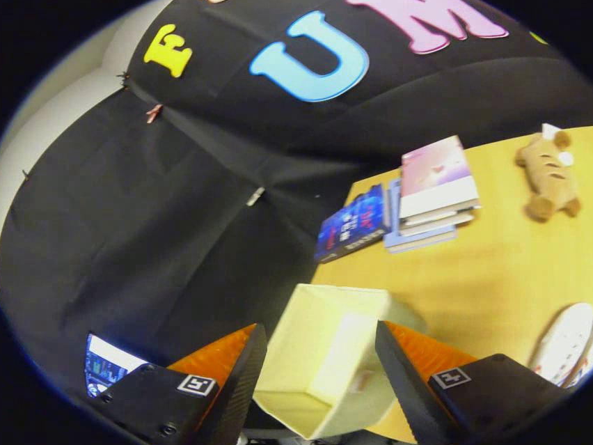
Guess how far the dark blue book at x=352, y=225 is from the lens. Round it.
That's 0.58 m.
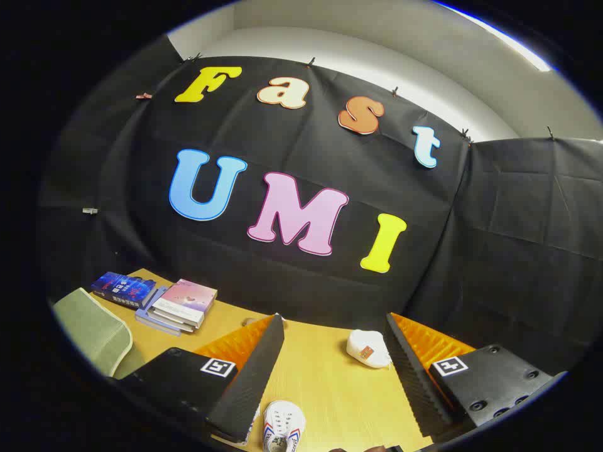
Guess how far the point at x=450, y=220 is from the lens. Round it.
That's 0.92 m.
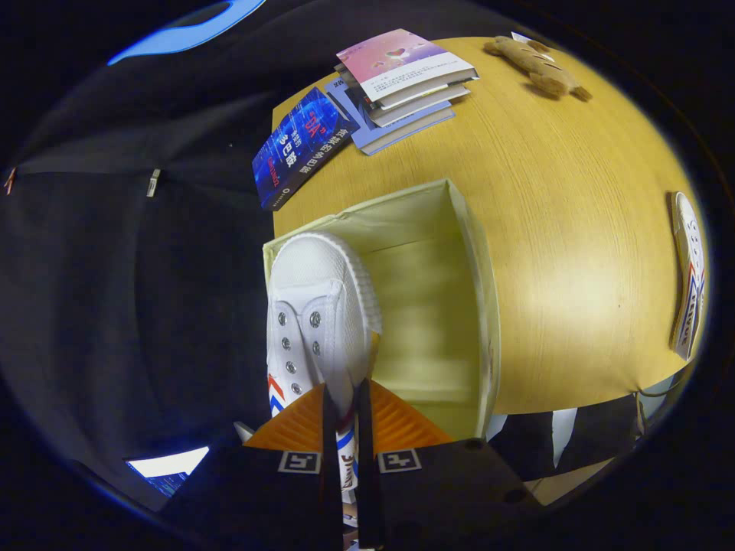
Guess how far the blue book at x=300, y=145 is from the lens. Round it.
That's 0.37 m.
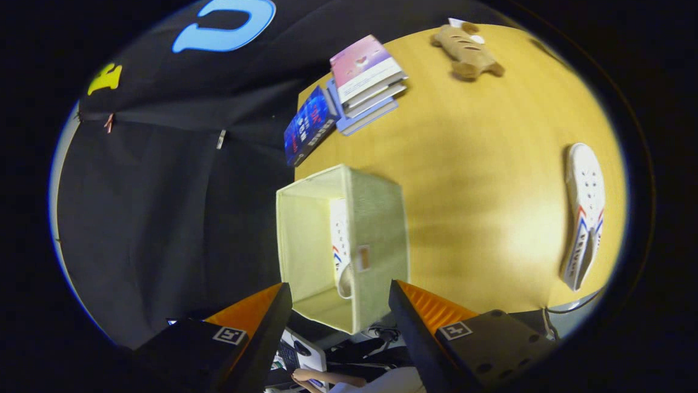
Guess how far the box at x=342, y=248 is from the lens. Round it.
That's 0.44 m.
